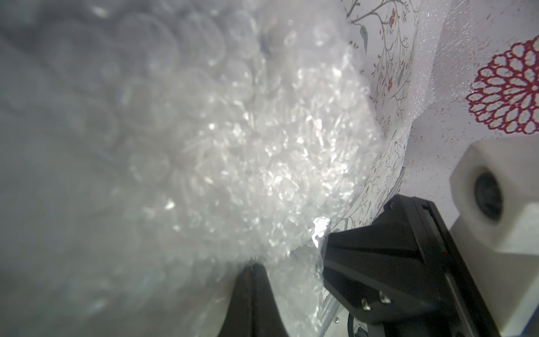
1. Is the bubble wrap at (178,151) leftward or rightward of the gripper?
Left
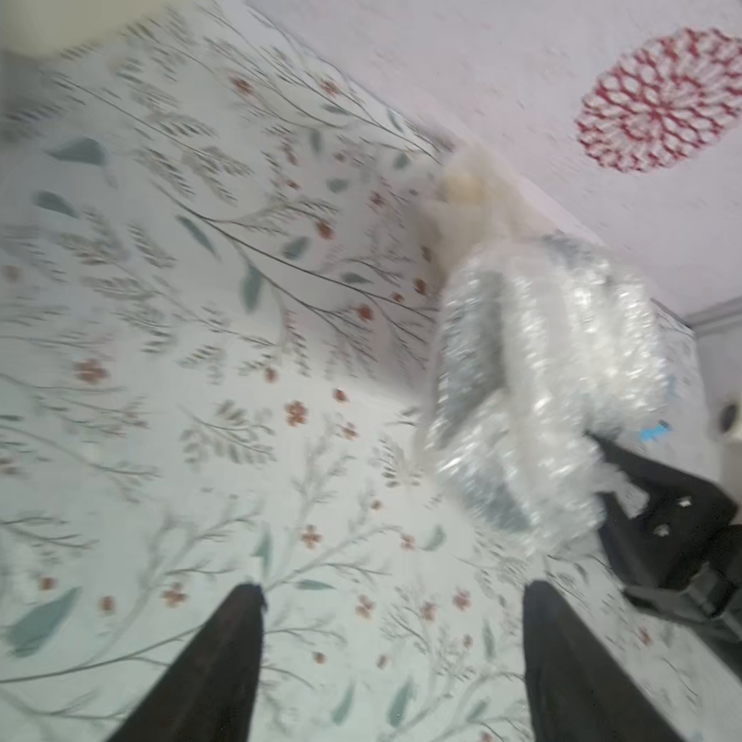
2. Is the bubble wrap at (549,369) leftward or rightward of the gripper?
Right
